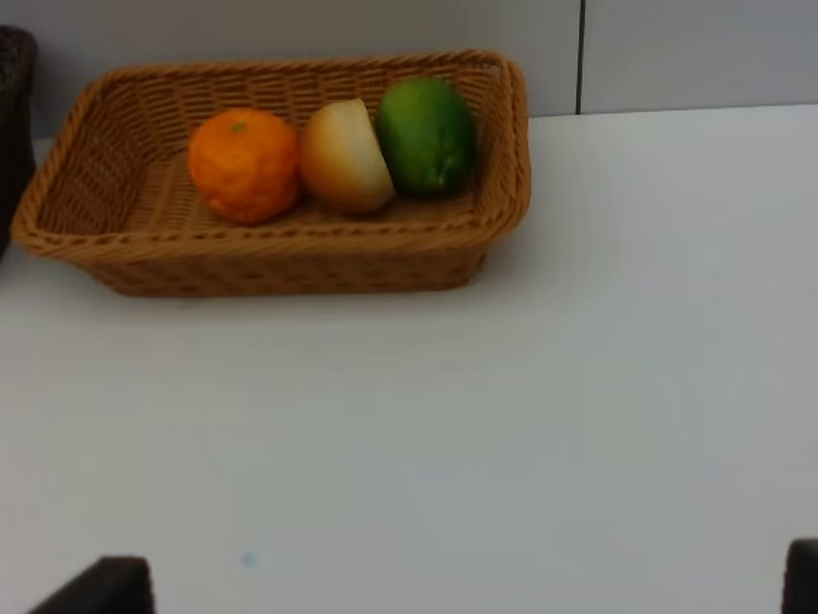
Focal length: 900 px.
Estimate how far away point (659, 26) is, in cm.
58.2
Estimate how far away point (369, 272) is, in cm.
49.3
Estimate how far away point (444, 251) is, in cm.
46.2
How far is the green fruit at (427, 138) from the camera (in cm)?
52.6
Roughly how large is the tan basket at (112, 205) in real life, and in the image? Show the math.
Physical size: about 27.8 cm
Edge pixels: (27, 191), (529, 166)
Size in pixels = sqrt((529 - 27)^2 + (191 - 166)^2) = 503 px
